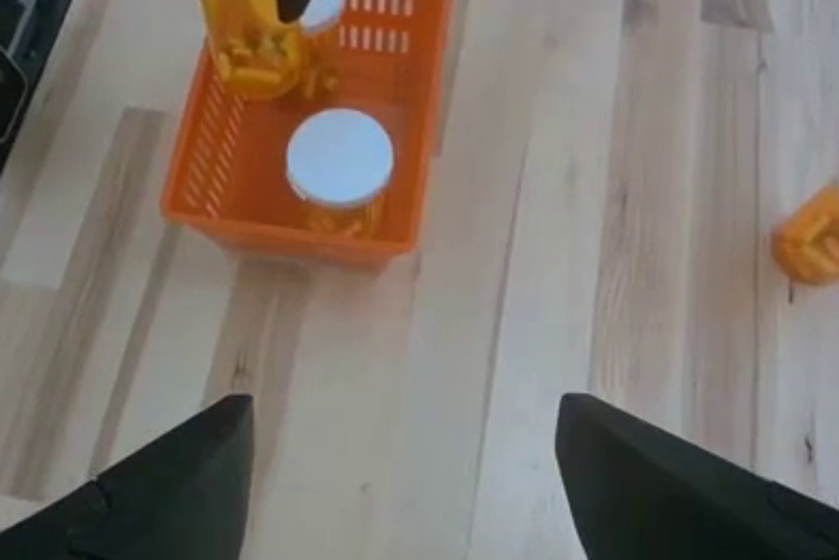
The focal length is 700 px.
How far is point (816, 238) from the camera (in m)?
0.313
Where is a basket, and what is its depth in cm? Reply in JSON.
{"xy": [233, 199], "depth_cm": 36.1}
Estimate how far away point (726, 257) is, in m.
0.344
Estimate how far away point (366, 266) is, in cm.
34.0
